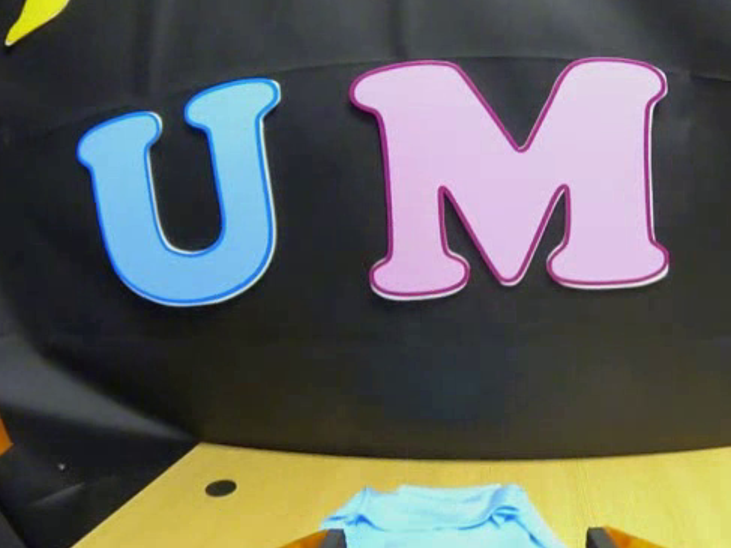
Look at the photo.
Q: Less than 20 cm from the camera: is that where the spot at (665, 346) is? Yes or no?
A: no
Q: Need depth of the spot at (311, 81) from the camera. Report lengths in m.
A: 0.534 m
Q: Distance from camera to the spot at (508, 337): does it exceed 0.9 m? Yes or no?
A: no
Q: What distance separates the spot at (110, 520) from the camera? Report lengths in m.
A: 0.586 m
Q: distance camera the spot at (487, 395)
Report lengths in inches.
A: 23.9 in
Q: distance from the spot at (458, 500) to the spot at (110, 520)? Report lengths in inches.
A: 21.6 in
